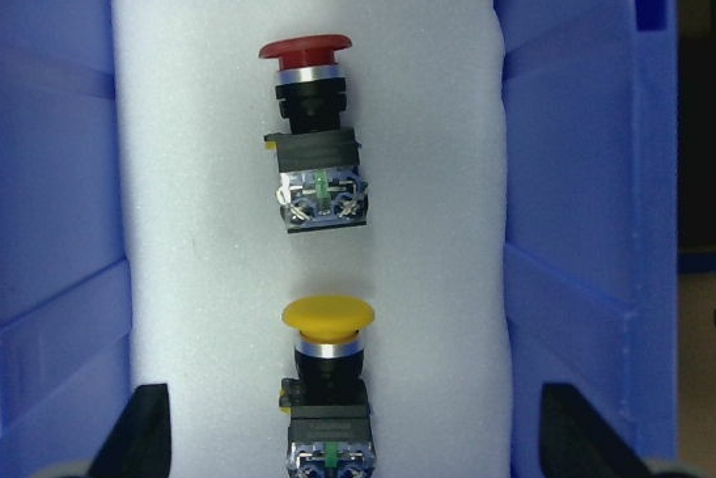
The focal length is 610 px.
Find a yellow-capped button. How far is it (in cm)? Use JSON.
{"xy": [323, 318], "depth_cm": 24.9}
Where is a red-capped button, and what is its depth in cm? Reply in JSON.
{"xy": [300, 51], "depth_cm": 23.8}
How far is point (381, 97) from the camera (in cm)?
26.8
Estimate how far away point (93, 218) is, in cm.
24.5
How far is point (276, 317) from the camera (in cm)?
27.6
